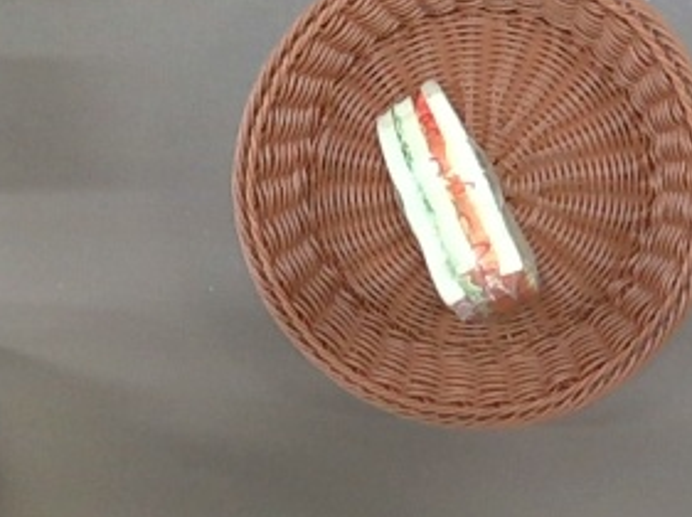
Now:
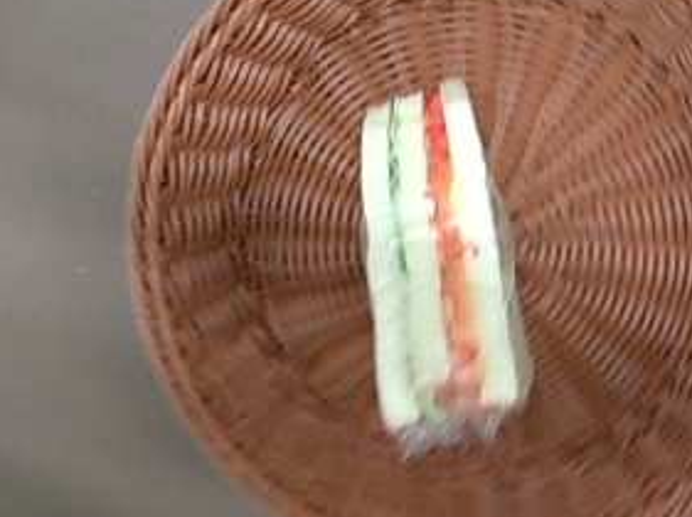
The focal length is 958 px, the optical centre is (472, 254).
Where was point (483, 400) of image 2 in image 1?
[502, 271]
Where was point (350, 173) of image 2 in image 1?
[377, 165]
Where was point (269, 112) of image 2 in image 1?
[311, 140]
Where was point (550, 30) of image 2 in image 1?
[484, 30]
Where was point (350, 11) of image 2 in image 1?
[347, 56]
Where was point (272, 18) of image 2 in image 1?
[298, 75]
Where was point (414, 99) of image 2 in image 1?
[406, 102]
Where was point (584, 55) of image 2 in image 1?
[512, 40]
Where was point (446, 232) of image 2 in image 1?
[451, 178]
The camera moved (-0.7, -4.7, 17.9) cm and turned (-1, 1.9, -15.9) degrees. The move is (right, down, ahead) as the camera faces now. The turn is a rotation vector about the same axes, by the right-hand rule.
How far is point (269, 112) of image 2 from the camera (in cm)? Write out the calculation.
Match in image 1: (311, 140)
Lens distortion: small
Without the rotation = (311, 140) rotated by (1, -1.9, 15.9) degrees = (318, 78)
Shift in x = 318 − 269 = 49 px
Pixels from centre = 318 − 472 = -154 px
Depth = (focal length × move right − pixels from centre × move ahead) / shift = (958 × (-0.7) − (-154) × 17.9) / 49 = (-670.6 − (-2756.6)) / 49 = 2086 / 49 = 42.6 cm
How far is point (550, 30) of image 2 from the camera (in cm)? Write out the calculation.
Match in image 1: (484, 30)
Lens distortion: small
Without the rotation = (484, 30) rotated by (1, -1.9, 15.9) degrees = (516, 20)
Shift in x = 516 − 550 = -34 px
Pixels from centre = 516 − 472 = 44 px
Depth = (focal length × move right − pixels from centre × move ahead) / shift = (958 × (-0.7) − 44 × 17.9) / (-34) = (-670.6 − 787.6) / (-34) = -1458.2 / (-34) = 42.9 cm
